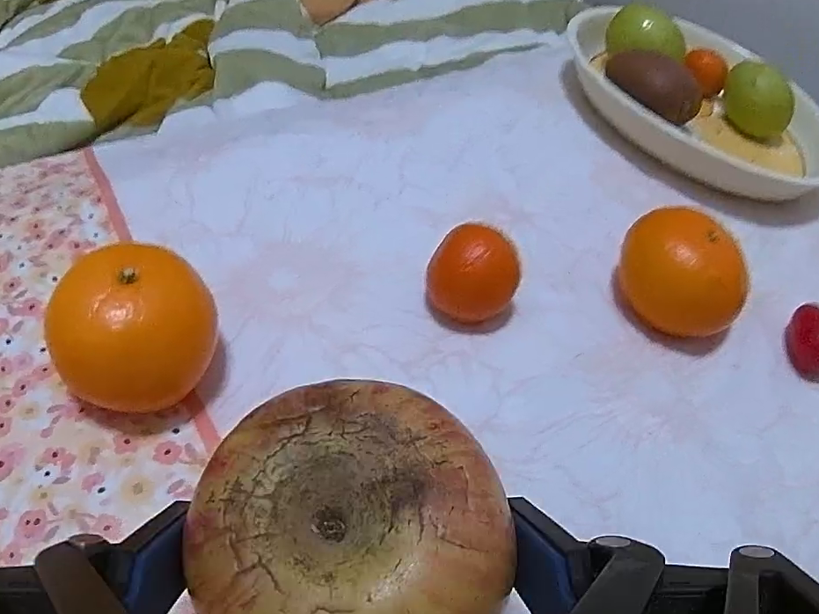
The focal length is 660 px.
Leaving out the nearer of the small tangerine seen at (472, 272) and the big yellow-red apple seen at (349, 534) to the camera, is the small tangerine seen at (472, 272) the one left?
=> yes
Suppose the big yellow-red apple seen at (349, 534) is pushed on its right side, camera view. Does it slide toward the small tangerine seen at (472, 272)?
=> no
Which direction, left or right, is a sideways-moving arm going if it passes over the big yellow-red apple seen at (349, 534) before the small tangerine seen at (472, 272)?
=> right
